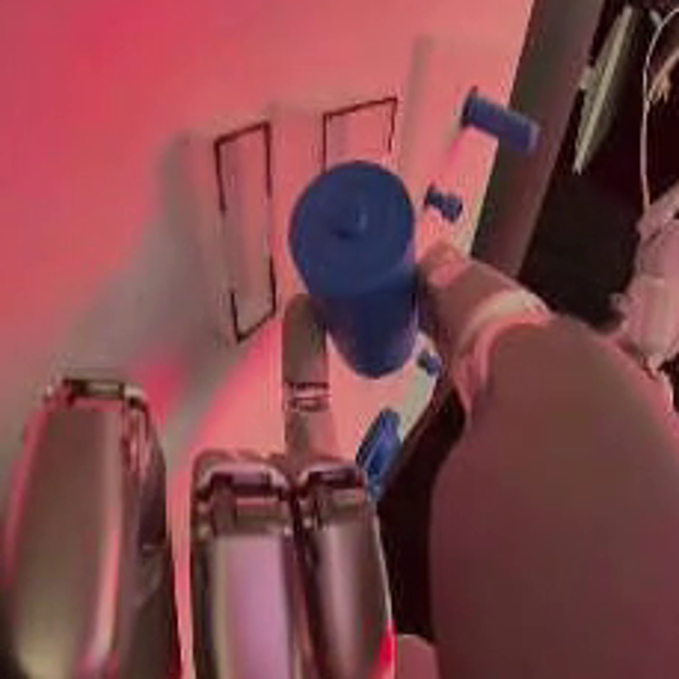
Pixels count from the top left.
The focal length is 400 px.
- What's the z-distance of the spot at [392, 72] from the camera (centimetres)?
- 15.7 centimetres
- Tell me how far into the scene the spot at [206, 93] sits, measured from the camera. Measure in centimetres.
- 10.0 centimetres
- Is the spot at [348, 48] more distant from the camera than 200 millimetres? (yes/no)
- no
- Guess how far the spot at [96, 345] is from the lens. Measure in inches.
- 4.0 inches
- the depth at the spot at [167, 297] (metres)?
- 0.117 metres
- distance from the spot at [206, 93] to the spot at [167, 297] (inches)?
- 1.9 inches
